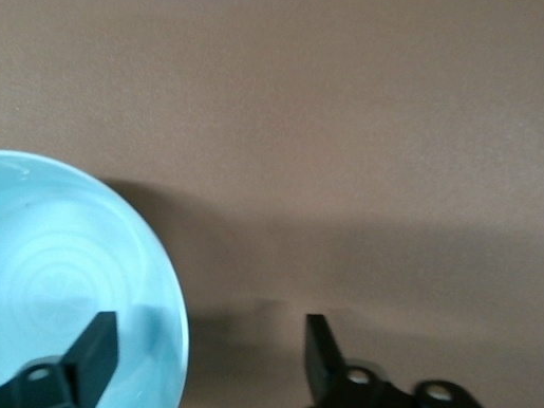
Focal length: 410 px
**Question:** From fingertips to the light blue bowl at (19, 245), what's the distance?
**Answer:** about 0.086 m

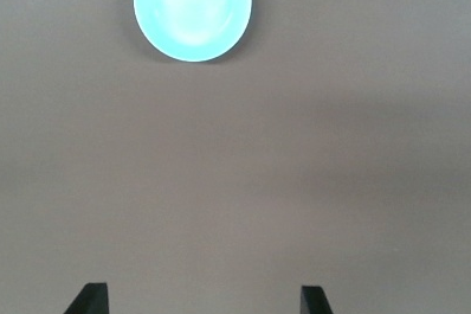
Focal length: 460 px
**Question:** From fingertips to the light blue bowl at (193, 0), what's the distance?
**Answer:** about 0.403 m

